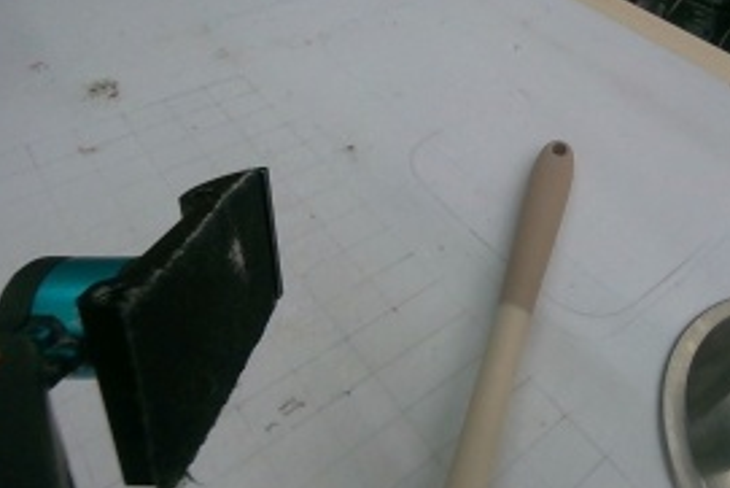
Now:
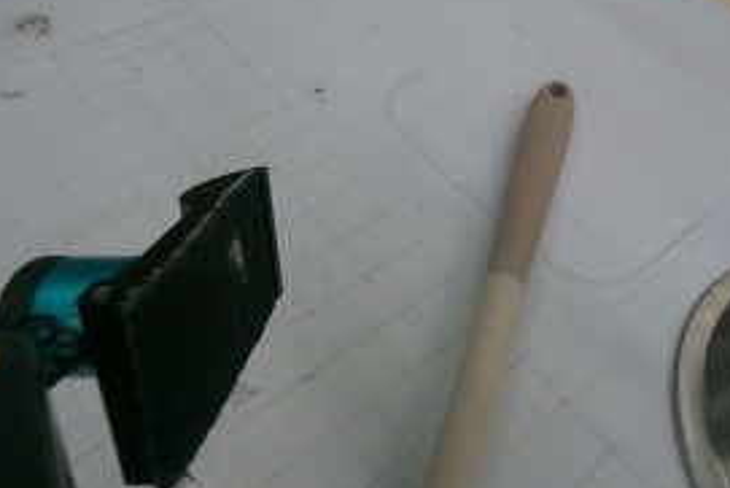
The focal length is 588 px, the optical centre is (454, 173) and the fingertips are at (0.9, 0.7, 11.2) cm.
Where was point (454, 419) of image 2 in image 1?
[472, 426]
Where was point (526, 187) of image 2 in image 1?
[532, 232]
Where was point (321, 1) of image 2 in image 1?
[351, 69]
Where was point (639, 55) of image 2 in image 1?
[632, 117]
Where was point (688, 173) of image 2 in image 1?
[674, 222]
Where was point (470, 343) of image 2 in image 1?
[484, 364]
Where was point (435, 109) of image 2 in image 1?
[451, 165]
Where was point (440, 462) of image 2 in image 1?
[460, 463]
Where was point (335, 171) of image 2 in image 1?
[366, 218]
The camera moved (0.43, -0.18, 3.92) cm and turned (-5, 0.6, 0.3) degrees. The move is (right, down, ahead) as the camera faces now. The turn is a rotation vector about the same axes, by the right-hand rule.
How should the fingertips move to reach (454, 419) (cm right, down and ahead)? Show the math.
In image 1: (472, 426)
Lens distortion: small
Corrected for the turn = (472, 426) rotated by (5, -0.6, -0.3) degrees = (466, 367)
Parallax in y = 367 − 419 = -52 px
Pixels from centre = 367 − 173 = 194 px
Depth = (focal length × move down − pixels from centre × move ahead) ÷ parallax = (588 × (-0.18) − 194 × 3.92) ÷ (-52) = (-105.84 − 760.48) ÷ (-52) = -866.32 ÷ (-52) = 16.7 cm
Right of the camera = (x − centre x) × depth ÷ focal length = (454 − 454) × 16.7 ÷ 588 = 0.0 cm
Down from the camera = (y − centre y) × depth ÷ focal length = (419 − 173) × 16.7 ÷ 588 = 7.0 cm
Offset = (right, down, depth) − fingertips = (0.0, 7.0, 16.7) − (0.9, 0.7, 11.2) = (-0.9, 6.3, 5.5) cm
Between the fingers? no
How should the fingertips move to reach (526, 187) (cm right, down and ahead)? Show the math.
In image 1: (532, 232)
Lens distortion: small
Corrected for the turn = (532, 232) rotated by (5, -0.6, -0.3) degrees = (526, 180)
Parallax in y = 180 − 187 = -7 px, too small to triangulate
Depth by eye ≈ 23.0 cm
Right of the camera = (x − centre x) × depth ÷ focal length = (526 − 454) × 23.0 ÷ 588 = 2.8 cm
Down from the camera = (y − centre y) × depth ÷ focal length = (187 − 173) × 23.0 ÷ 588 = 0.5 cm
Offset = (right, down, depth) − fingertips = (2.8, 0.5, 23.0) − (0.9, 0.7, 11.2) = (1.9, -0.2, 11.8) cm
Between the fingers? no
